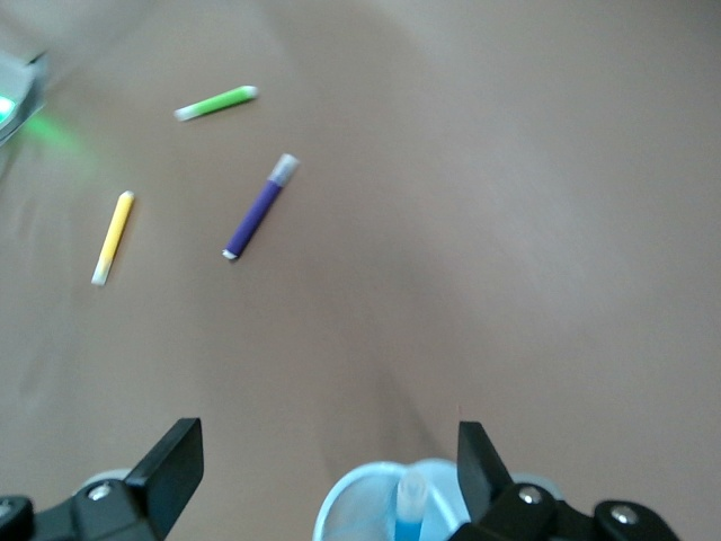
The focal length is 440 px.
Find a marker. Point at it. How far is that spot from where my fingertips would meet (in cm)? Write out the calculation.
Where the fingertips would meet: pixel (334, 431), depth ~ 16.4 cm
Marker: pixel (286, 163), depth ~ 48.6 cm
Forward = object depth - fingertip depth = 48.6 - 16.4 = 32.2 cm
Right of the fingertips ~ -7.4 cm
Down from the fingertips ~ -18.0 cm
Total distance = sqrt(forward**2 + right**2 + down**2) = sqrt(32.2**2 + (-7.4)**2 + (-18.0)**2) = 37.6 cm
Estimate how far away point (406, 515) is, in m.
0.257
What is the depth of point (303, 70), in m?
0.537
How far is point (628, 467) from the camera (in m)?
0.273
